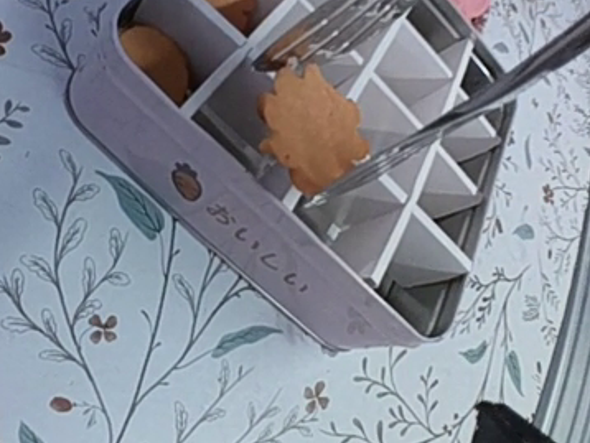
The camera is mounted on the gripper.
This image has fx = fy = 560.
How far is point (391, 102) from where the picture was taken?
It's 24.7 centimeters away.
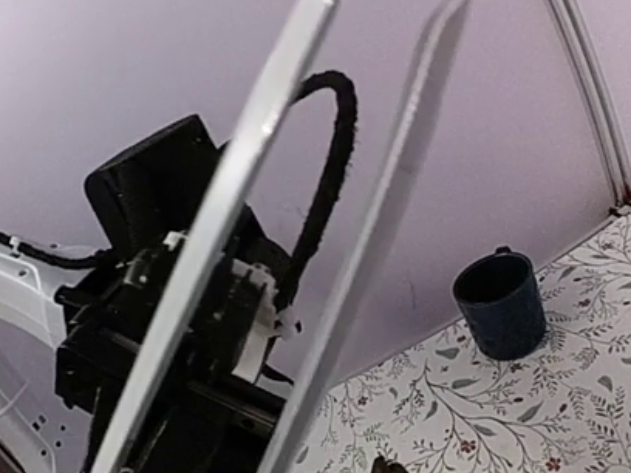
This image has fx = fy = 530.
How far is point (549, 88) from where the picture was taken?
It's 64.5 centimeters away.
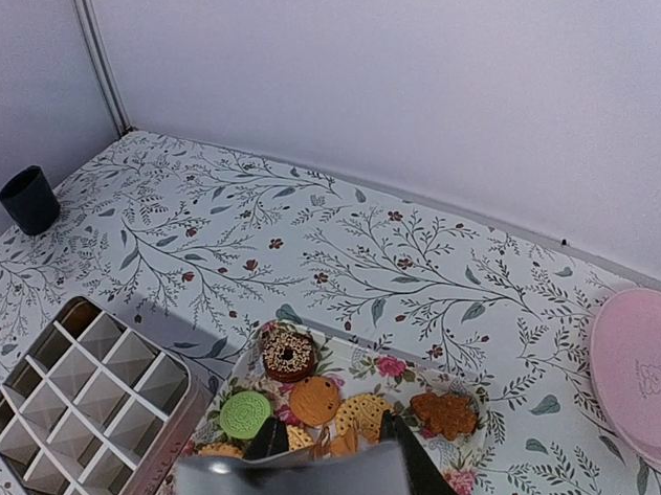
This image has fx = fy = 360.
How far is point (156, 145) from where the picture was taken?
It's 60.2 centimeters away.
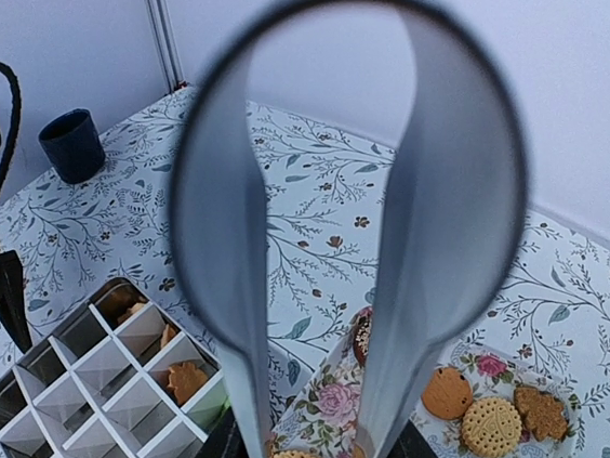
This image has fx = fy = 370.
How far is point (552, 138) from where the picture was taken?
It's 34.8 centimeters away.
